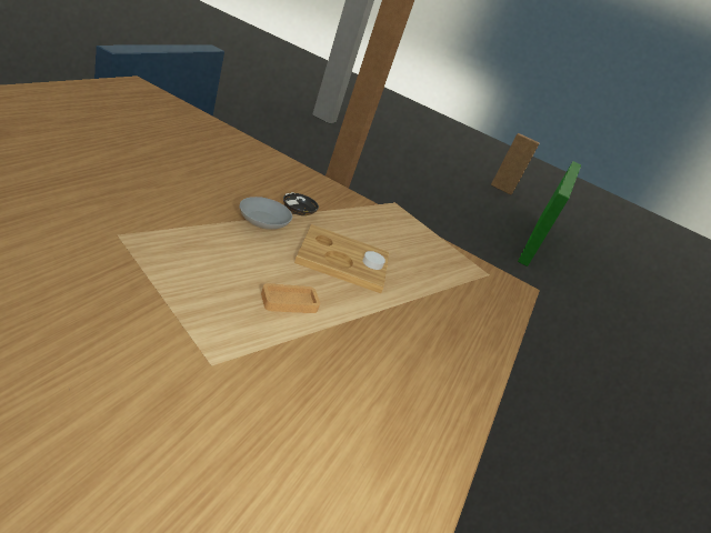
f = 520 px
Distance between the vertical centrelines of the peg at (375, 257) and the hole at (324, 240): 3.7 inches
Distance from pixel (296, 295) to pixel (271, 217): 8.8 inches
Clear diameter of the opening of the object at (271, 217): 3.5 inches
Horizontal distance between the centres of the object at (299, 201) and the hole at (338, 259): 7.1 inches
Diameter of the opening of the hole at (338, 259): 2.0 inches
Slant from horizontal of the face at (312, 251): 0°
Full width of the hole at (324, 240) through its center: 1.2 inches
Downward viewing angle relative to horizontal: 31°
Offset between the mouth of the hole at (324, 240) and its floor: 0.4 inches
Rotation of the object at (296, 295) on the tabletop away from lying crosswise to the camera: 18°
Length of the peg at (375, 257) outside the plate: 0.5 inches
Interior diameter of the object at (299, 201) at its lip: 2.6 inches
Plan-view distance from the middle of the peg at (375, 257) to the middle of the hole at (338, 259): 2.5 inches
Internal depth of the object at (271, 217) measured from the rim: 0.8 inches
